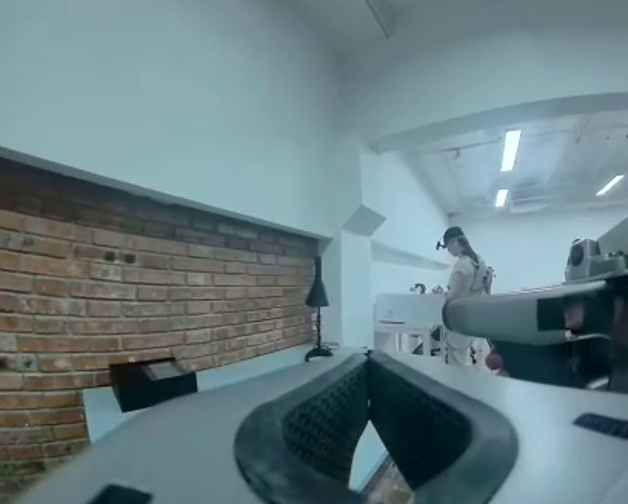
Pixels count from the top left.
1. Let me know how far beyond the spot at (393, 99) the spot at (527, 136) sits along the viewing direction.
[A] 0.43m
[B] 0.90m
[B] 0.90m
2. The spot at (579, 222) — depth?
[A] 3.31m
[B] 6.97m
[C] 1.57m
[A] 3.31m
3. What's the distance to the spot at (450, 187) from the camera position?
[A] 0.94m
[B] 1.56m
[C] 4.34m
[D] 2.60m
[C] 4.34m
4. Of the spot at (336, 302) and the spot at (337, 96), which is a longer way from the camera?
[A] the spot at (337, 96)
[B] the spot at (336, 302)
[A] the spot at (337, 96)
